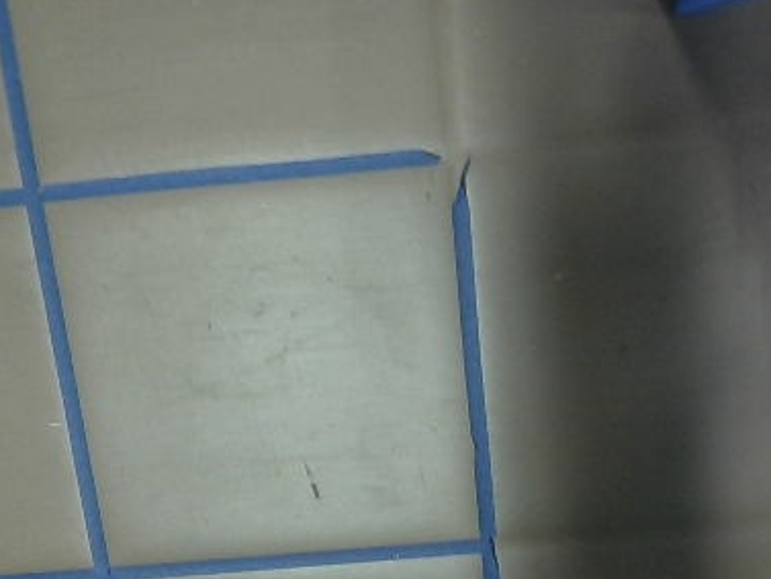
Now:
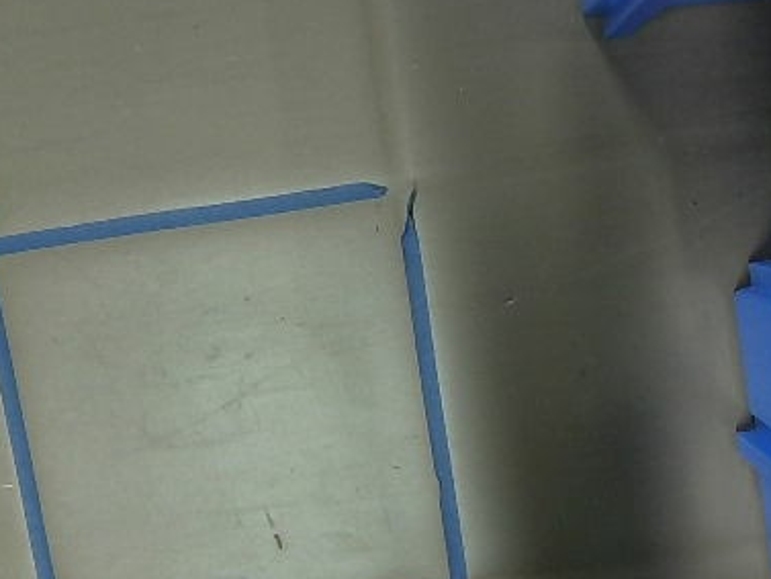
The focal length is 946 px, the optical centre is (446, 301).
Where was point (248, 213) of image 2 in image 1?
[300, 174]
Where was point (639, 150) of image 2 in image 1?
[700, 132]
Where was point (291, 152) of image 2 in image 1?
[346, 114]
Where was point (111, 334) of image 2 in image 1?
[160, 285]
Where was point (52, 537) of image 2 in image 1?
[98, 474]
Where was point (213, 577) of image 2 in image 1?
[252, 521]
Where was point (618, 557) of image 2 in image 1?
[644, 527]
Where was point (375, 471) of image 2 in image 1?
[413, 432]
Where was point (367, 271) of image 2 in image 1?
[416, 238]
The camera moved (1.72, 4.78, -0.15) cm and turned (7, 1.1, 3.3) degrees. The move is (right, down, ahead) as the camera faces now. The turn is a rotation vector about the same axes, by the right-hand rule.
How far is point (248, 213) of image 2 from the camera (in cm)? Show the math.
Same point in image 1: (300, 174)
Lens distortion: small
With the camera's turn undone = (300, 174) rotated by (-7, -1.1, -3.3) degrees = (279, 299)
Parallax in y = 299 - 213 = 86 px
Pixels from centre = 299 - 301 = -2 px
Depth = (focal length · move down - pixels from centre · move ahead) / parallax = (946 · 4.78 - (-2) · (-0.15)) / 86 = (4521.88 - 0.3) / 86 = 4521.58 / 86 = 52.6 cm
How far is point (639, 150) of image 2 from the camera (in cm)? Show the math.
Same point in image 1: (700, 132)
Lens distortion: small
With the camera's turn undone = (700, 132) rotated by (-7, -1.1, -3.3) degrees = (670, 236)
Parallax in y = 236 - 150 = 86 px
Pixels from centre = 236 - 301 = -65 px
Depth = (focal length · move down - pixels from centre · move ahead) / parallax = (946 · 4.78 - (-65) · (-0.15)) / 86 = (4521.88 - 9.75) / 86 = 4512.13 / 86 = 52.5 cm
